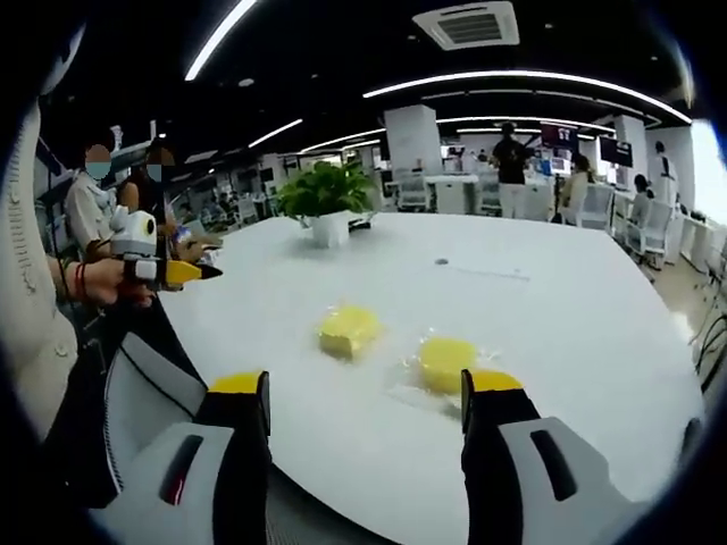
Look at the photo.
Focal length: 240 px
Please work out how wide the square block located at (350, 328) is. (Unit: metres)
0.092m
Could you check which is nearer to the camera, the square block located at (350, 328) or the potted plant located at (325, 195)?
The square block
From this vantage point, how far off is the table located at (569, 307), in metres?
0.357m
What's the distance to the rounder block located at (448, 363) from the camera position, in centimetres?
27.8cm
